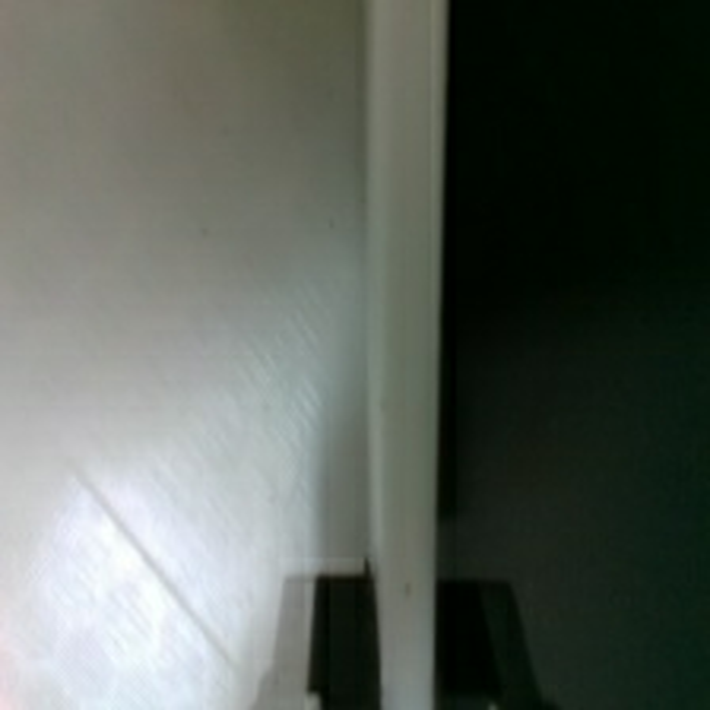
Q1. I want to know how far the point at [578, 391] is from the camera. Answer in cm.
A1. 11.3cm

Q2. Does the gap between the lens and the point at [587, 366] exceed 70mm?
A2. yep

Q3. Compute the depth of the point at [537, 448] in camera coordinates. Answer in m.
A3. 0.113m

